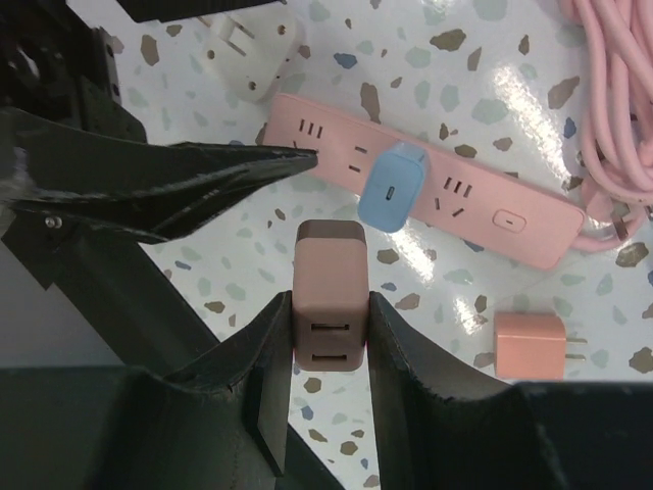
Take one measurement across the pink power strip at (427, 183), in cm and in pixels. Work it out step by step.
Actual size ~ 19.9 cm
Opposite edges: (269, 120), (571, 241)
Size in the image = sqrt((571 - 269)**2 + (241 - 120)**2) = 325 px
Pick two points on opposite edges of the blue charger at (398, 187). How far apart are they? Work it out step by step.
Actual size ~ 2.8 cm
Opposite edges: (369, 174), (417, 196)
Size in the image = sqrt((417 - 369)**2 + (196 - 174)**2) = 53 px
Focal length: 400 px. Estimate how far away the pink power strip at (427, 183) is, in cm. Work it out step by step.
Distance from the camera = focal length * actual size / size in the image = 400 * 19.9 / 325 = 24.5 cm
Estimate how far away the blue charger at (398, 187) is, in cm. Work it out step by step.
Distance from the camera = focal length * actual size / size in the image = 400 * 2.8 / 53 = 21.1 cm
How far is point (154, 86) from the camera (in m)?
0.305
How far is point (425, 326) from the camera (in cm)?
30.6
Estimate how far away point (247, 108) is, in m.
0.291
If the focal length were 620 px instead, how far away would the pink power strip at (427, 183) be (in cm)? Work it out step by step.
Distance from the camera = focal length * actual size / size in the image = 620 * 19.9 / 325 = 38.0 cm
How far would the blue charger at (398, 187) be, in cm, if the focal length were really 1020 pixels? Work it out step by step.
Distance from the camera = focal length * actual size / size in the image = 1020 * 2.8 / 53 = 53.9 cm
